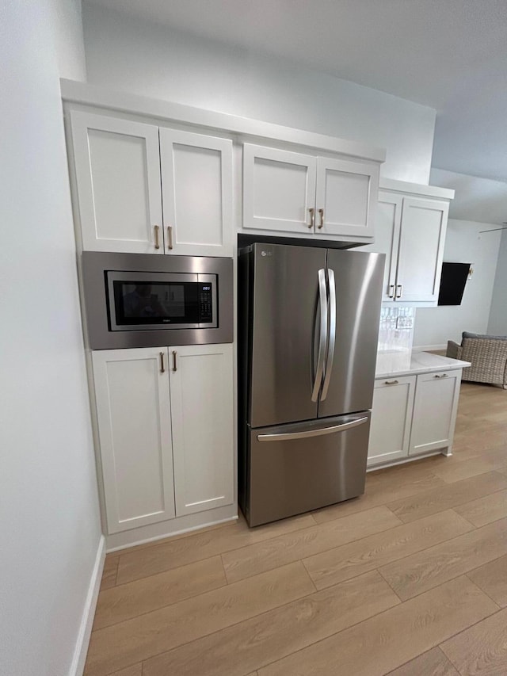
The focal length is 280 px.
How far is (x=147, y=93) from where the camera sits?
182cm

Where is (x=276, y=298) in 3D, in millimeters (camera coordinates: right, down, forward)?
(131, -222, 1595)

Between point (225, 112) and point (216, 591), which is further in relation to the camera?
point (225, 112)

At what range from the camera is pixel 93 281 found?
1382 mm

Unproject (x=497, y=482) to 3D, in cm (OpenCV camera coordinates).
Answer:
(199, 118, 232)

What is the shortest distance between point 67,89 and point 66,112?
88mm

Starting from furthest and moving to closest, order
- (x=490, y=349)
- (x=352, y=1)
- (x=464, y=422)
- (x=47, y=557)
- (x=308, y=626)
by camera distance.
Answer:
(x=490, y=349) > (x=464, y=422) > (x=352, y=1) > (x=308, y=626) > (x=47, y=557)

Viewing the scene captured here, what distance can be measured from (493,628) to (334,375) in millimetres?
1338

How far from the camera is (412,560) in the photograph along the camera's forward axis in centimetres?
164

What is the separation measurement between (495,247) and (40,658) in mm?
9473

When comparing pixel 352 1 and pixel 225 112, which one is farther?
pixel 225 112

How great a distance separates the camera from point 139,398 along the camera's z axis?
1549 mm

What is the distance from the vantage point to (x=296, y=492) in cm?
187

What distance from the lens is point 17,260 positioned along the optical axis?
0.78 m

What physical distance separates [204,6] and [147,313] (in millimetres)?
1828

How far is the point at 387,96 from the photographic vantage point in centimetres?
242

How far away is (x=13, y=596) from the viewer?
0.67m

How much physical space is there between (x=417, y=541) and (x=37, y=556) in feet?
6.56

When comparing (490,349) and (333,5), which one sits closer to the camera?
(333,5)

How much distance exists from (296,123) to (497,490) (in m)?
3.25

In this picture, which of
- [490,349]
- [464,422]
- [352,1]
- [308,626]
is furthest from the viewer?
[490,349]

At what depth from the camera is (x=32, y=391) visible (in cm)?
84

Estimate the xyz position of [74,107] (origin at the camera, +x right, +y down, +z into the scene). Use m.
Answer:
(-0.79, -1.02, 1.26)
